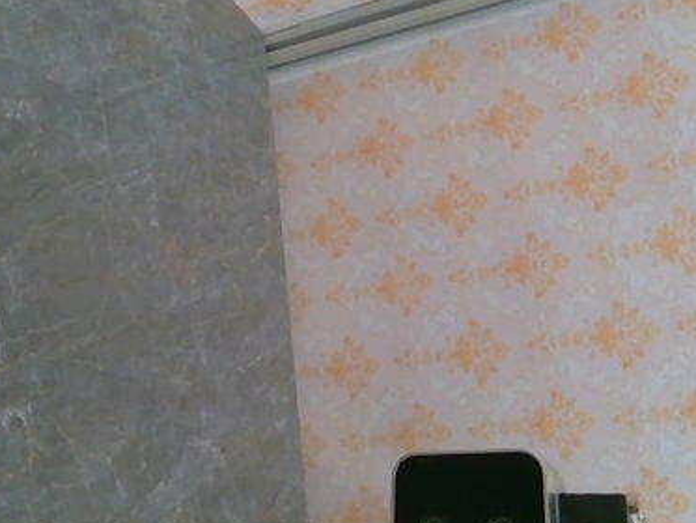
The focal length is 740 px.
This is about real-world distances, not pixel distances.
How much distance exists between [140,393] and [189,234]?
136 millimetres

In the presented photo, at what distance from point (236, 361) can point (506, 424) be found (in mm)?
259

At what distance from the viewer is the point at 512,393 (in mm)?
664

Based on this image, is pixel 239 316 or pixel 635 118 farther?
pixel 635 118

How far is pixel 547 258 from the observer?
2.216 ft

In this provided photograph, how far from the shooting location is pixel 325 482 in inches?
27.33

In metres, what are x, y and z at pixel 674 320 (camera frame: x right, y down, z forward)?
(0.274, 0.050, 0.635)

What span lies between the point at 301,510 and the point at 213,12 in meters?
0.434

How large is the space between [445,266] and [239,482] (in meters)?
0.292

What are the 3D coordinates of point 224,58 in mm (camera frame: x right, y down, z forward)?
(-107, -175, 637)

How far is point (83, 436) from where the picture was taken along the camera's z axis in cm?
37.3

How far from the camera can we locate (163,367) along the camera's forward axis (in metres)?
0.458

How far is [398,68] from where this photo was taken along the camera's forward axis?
2.467 feet

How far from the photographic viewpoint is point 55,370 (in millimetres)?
361

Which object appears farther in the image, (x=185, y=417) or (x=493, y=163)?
(x=493, y=163)

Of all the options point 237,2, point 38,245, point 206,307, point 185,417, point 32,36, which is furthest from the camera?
point 237,2

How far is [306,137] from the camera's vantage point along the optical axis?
0.772 meters

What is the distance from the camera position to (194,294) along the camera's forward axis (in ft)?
1.682

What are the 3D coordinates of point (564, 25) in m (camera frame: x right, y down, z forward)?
(0.200, -0.219, 0.706)

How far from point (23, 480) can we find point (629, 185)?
54.8 cm

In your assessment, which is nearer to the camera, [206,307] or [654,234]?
[206,307]

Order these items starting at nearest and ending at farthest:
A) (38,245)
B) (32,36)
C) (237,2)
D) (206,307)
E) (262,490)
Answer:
(38,245) → (32,36) → (206,307) → (262,490) → (237,2)

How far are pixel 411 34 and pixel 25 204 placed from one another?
1.589 ft
